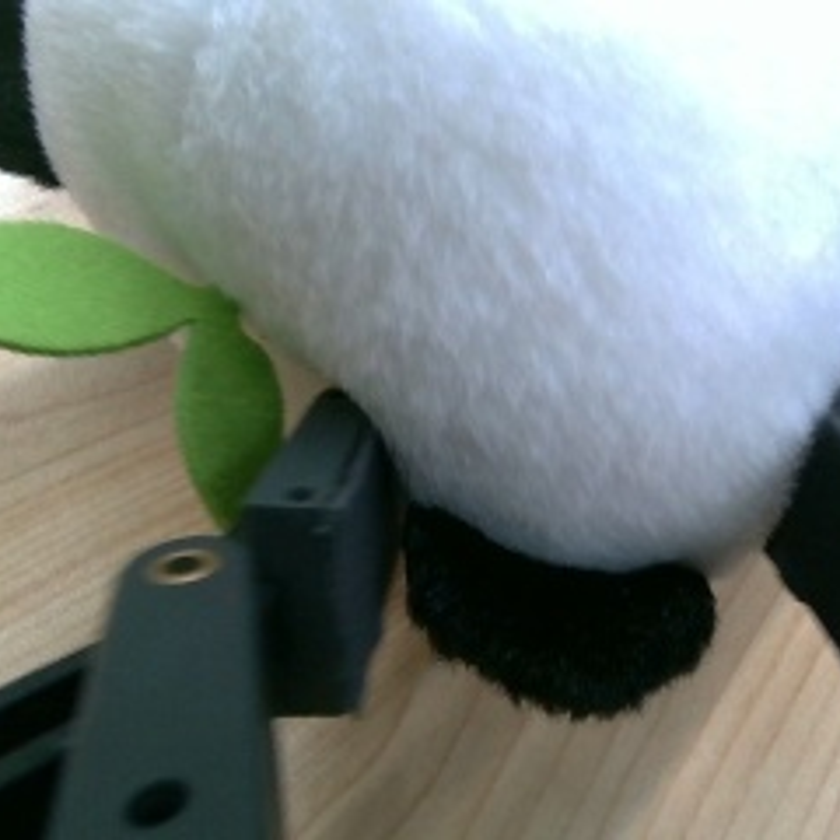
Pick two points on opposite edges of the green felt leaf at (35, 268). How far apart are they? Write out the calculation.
True size ≈ 1.7 cm
Opposite edges: (35, 222), (35, 351)
Size in the image = 351 - 222 = 129 px
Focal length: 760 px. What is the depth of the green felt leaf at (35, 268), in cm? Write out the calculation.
Depth = focal length × true size / size in the image = 760 × 1.7 / 129 = 10.0 cm
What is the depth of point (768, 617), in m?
0.162
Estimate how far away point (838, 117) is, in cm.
9.4
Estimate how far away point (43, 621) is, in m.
0.125
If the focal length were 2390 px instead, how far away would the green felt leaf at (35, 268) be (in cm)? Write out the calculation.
Depth = focal length × true size / size in the image = 2390 × 1.7 / 129 = 31.5 cm
